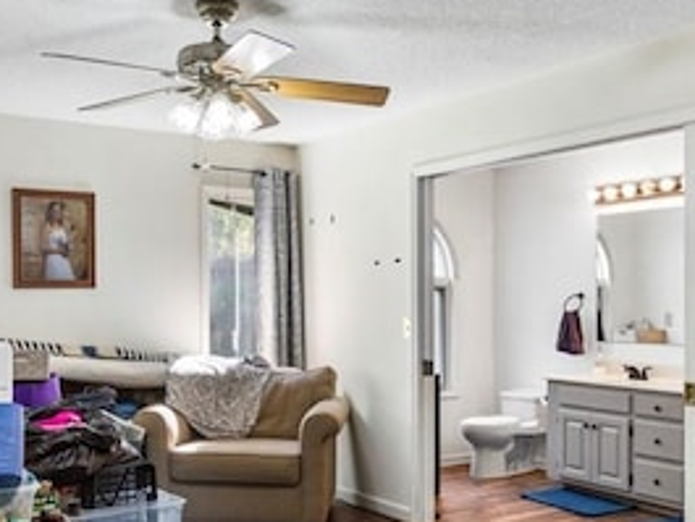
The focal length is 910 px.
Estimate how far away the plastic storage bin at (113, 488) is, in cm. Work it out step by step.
Endpoints: (79, 490), (156, 479)
Real span: about 37.4 cm
Apparent span = sqrt((156 - 79)^2 + (490 - 479)^2) = 78 px
Depth = focal length * real span / apparent span = 910 * 37.4 / 78 = 436.3 cm
